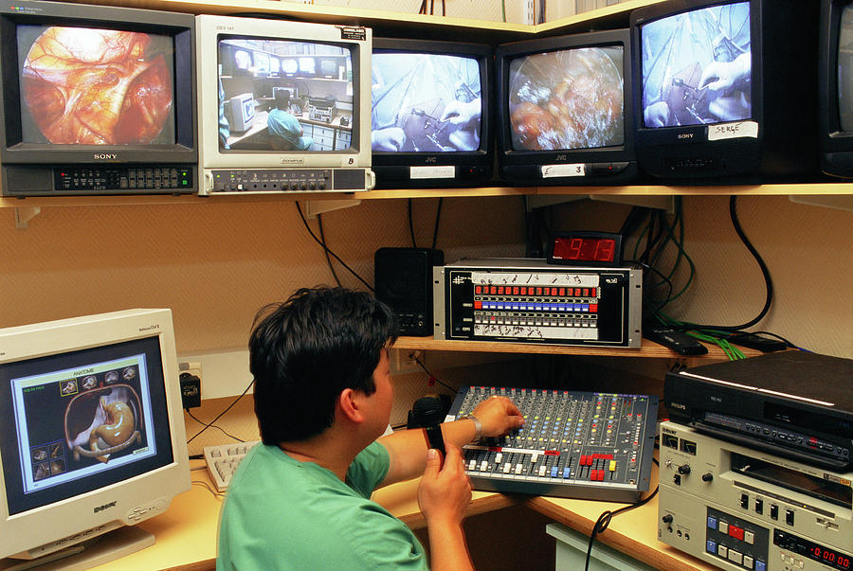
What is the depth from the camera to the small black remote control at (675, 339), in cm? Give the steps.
Edge pixels: (649, 327), (705, 354)
Real span across the view ~ 15.3 cm
Span in the image = sqrt((705 - 649)**2 + (354 - 327)**2) = 62 px
Focal length ~ 780 px
Depth = focal length * real span / span in the image = 780 * 15.3 / 62 = 192.5 cm
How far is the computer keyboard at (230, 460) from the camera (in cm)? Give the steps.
Edge pixels: (204, 447), (253, 447)
Real span across the view ~ 11.8 cm
Span in the image = 253 - 204 = 49 px
Depth = focal length * real span / span in the image = 780 * 11.8 / 49 = 187.8 cm
